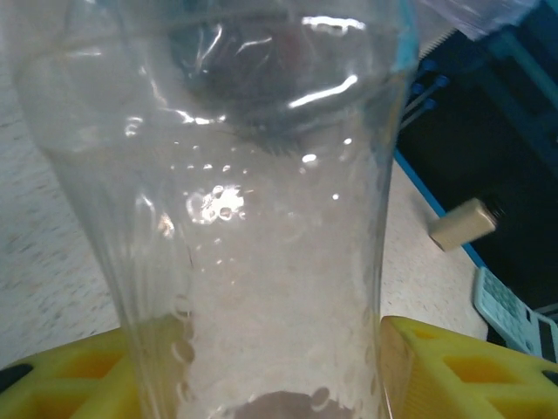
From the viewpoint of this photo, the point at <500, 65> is 54.2 cm away.
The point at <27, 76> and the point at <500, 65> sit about 63.3 cm from each other.
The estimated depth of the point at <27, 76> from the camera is 25.2 cm.
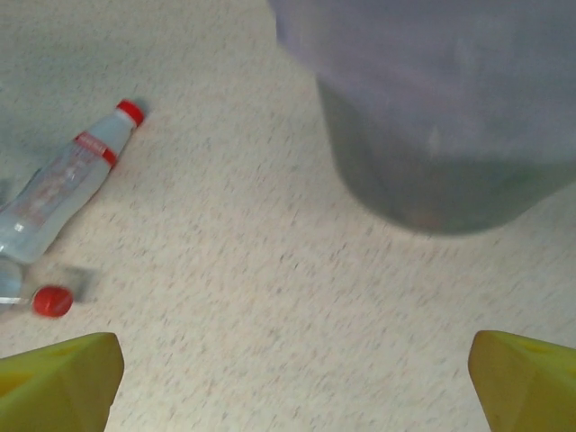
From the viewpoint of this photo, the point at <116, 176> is 40.4 cm away.
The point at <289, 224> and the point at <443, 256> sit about 14.6 cm from each other.
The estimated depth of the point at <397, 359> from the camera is 29.3 cm.
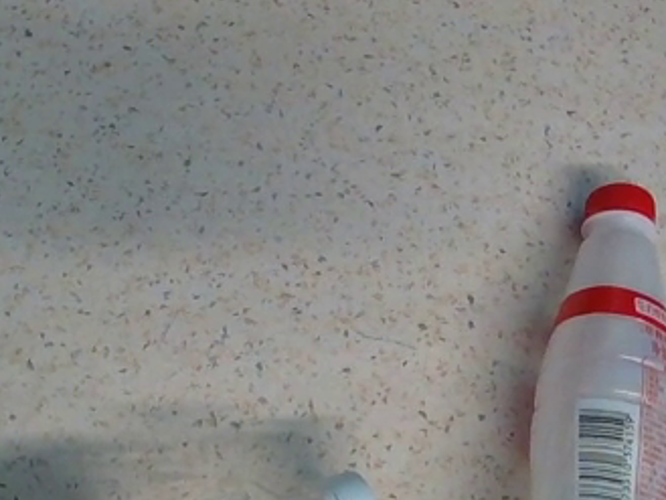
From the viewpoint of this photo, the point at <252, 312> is 32.5 cm away.
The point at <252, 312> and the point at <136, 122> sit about 10.1 cm from each other.
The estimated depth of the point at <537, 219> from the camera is 37.4 cm.
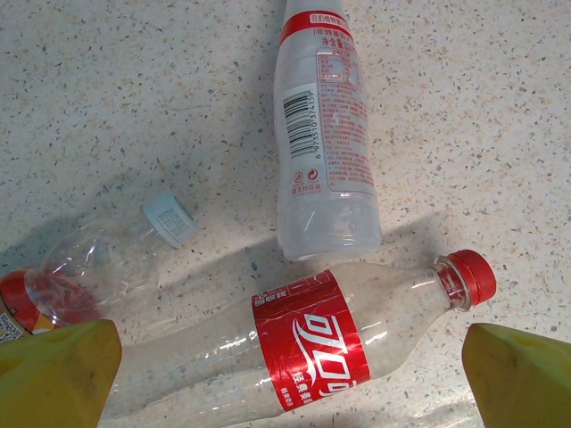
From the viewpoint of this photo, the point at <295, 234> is 17.5 cm away.
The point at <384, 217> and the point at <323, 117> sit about 8.6 cm from each other.
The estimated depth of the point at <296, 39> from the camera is 19.8 cm.
